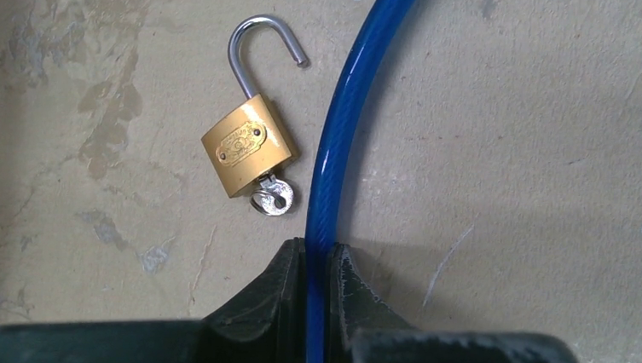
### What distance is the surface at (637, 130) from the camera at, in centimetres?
The camera is 11 cm from the surface at (637, 130).

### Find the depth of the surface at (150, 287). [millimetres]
Roughly 197 mm.

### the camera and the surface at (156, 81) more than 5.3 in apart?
Yes.

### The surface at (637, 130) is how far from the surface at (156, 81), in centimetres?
Around 21 cm.

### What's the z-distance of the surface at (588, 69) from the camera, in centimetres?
Depth: 12 cm.

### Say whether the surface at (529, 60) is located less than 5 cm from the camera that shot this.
No.

